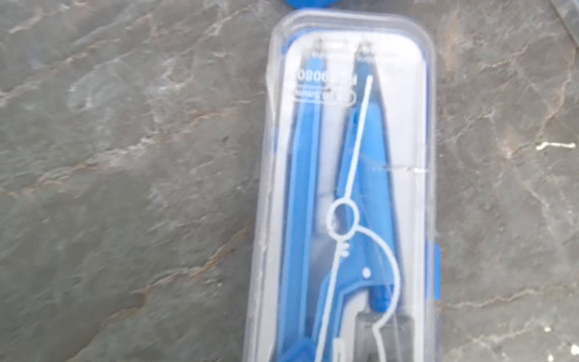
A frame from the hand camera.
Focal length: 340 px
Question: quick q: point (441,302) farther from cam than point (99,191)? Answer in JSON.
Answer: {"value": false}

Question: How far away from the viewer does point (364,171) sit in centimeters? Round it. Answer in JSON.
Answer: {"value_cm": 9}

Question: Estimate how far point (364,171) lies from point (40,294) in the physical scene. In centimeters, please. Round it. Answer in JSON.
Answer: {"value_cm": 11}

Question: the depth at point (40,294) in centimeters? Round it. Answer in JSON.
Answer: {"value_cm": 12}

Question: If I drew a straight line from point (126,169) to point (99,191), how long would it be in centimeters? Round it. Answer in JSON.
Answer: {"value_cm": 1}

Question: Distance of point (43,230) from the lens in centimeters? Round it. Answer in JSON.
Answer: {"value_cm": 12}

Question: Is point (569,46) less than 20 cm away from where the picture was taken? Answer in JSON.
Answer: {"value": true}

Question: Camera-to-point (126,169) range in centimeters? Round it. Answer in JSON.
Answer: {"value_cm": 13}

